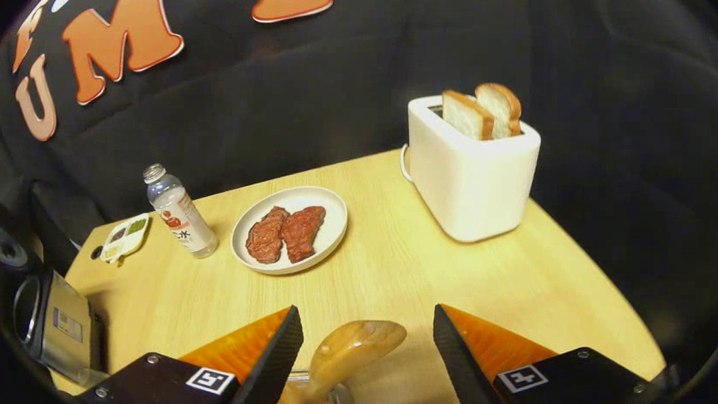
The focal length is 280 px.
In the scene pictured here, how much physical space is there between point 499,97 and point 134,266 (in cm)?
72.8

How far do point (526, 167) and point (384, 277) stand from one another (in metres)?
0.23

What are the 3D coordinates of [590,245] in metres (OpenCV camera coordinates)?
(0.584, 0.134, 0.514)

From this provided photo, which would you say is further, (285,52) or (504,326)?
(285,52)

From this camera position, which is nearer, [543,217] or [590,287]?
[590,287]

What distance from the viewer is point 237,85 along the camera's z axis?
1.563 feet

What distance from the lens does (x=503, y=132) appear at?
10.84 inches

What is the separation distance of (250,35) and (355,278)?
0.52 metres

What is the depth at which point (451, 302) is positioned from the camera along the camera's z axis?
28.7cm

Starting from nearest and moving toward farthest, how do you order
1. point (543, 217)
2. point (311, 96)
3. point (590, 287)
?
point (590, 287)
point (543, 217)
point (311, 96)

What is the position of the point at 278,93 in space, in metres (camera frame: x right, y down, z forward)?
(-0.164, -0.247, 0.507)

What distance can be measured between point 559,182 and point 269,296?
27.42 inches

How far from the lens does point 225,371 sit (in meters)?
0.08

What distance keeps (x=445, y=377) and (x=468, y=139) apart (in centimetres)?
27.9

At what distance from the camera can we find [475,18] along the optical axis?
1.452 feet

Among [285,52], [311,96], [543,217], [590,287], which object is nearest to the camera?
[590,287]

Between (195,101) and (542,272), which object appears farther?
(195,101)

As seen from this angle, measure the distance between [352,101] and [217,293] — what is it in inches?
18.86

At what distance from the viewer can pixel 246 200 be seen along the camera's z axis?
54.7 centimetres

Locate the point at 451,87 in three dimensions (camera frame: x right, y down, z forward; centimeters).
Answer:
(20.7, -28.9, 55.1)

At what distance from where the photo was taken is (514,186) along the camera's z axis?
0.28 m

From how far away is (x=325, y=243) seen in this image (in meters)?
0.40

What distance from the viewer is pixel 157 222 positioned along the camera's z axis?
55.3 centimetres
